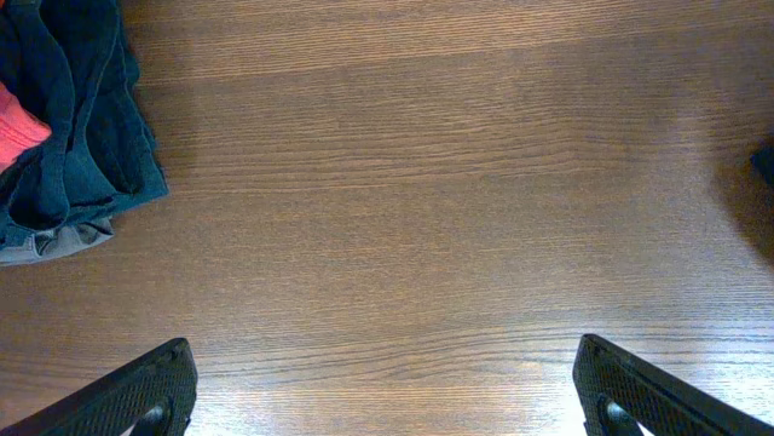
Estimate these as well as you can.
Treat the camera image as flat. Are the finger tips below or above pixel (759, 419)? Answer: Above.
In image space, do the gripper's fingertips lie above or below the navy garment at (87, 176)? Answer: Below.
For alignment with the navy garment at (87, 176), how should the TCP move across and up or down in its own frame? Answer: Left: 226 millimetres, then down: 28 millimetres.
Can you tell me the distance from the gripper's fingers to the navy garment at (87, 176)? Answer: About 307 millimetres.
